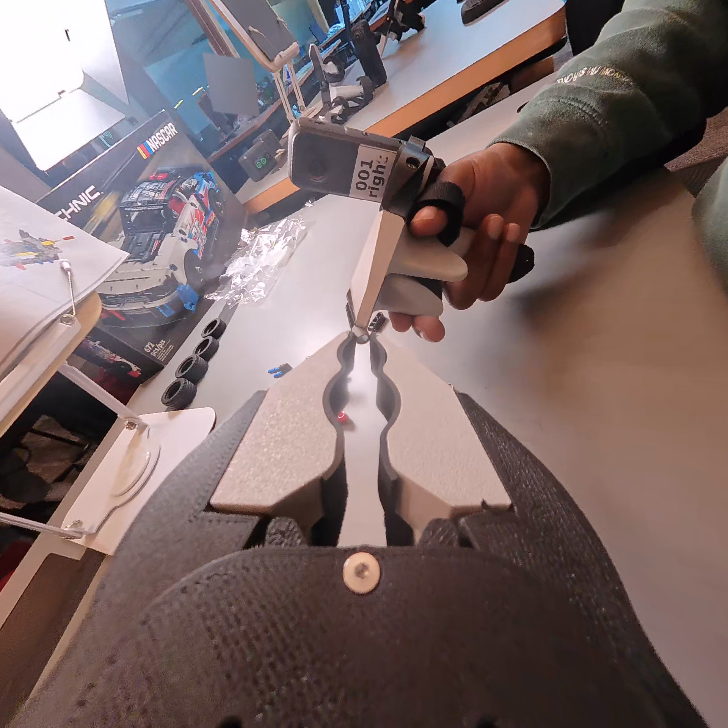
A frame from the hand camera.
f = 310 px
the point at [595, 295] range from camera: 22cm
the point at [465, 462] range from camera: 7cm
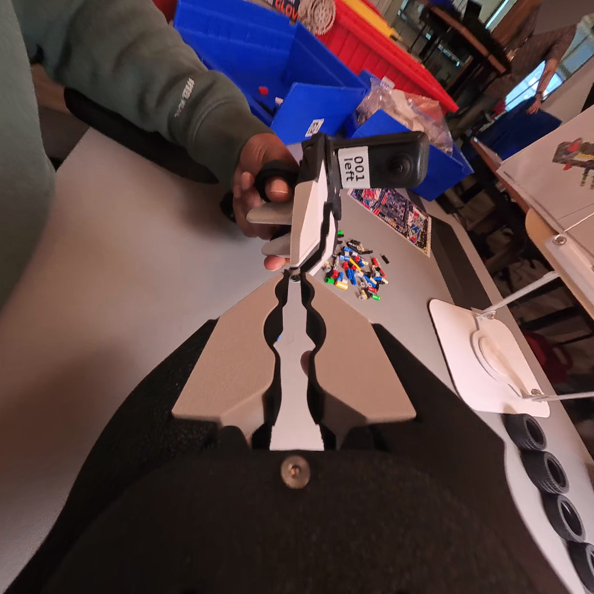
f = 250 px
the point at [67, 41] range from camera: 22cm
the point at [128, 97] range from camera: 24cm
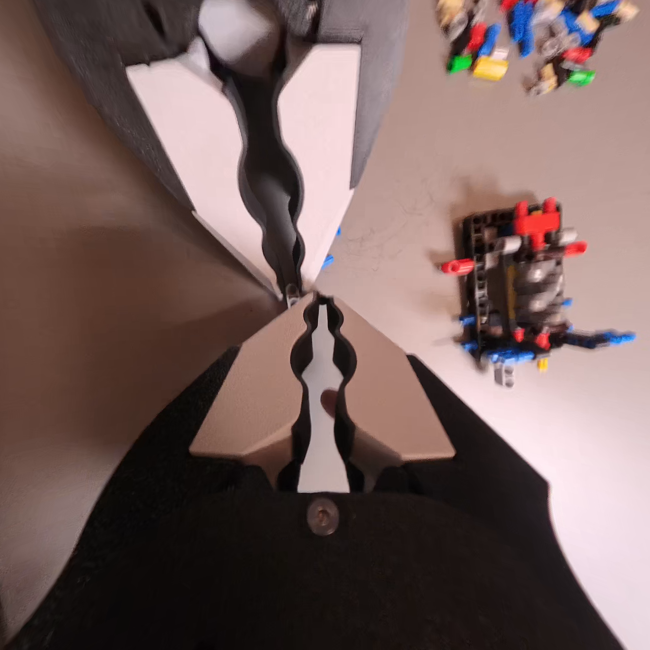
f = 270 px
the point at [169, 212] range from camera: 15cm
the point at [443, 26] range from camera: 15cm
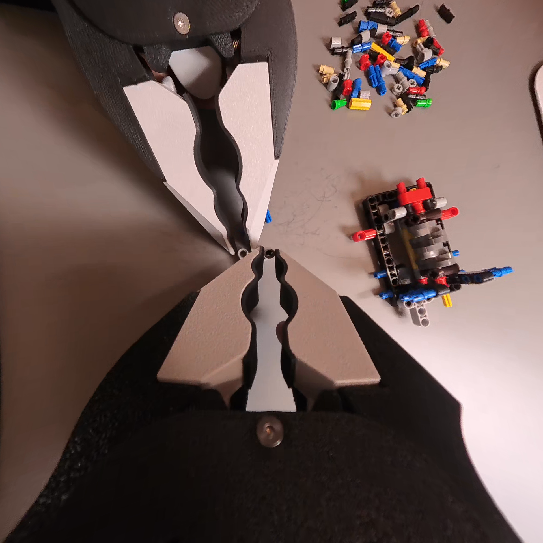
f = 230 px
the point at [162, 288] range from camera: 16cm
the point at [526, 144] range from camera: 20cm
